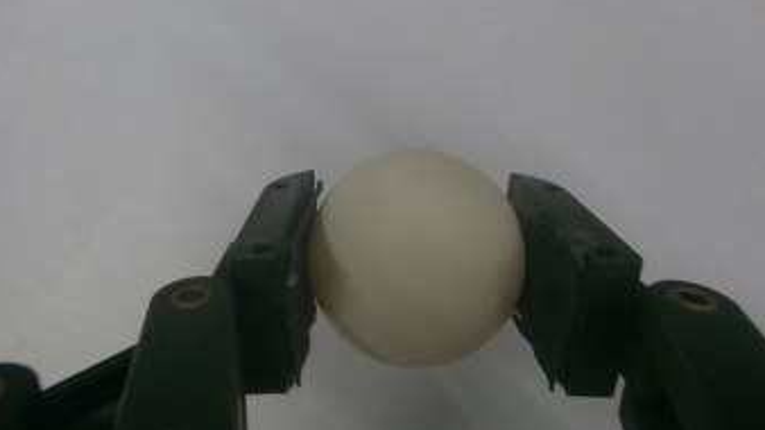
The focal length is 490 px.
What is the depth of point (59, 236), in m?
0.16
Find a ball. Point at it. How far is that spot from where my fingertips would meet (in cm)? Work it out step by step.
Where the fingertips would meet: pixel (400, 216), depth ≈ 11.2 cm
Ball: pixel (417, 250), depth ≈ 7.8 cm
Ahead = object depth - fingertip depth = 7.8 - 11.2 = -3.4 cm
Right of the fingertips ≈ 0.0 cm
Down from the fingertips ≈ 0.3 cm
Straight-line distance = sqrt(ahead^2 + right^2 + down^2) = sqrt((-3.4)^2 + 0.0^2 + 0.3^2) = 3.4 cm
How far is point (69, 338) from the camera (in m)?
0.15
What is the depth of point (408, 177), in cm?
8.2
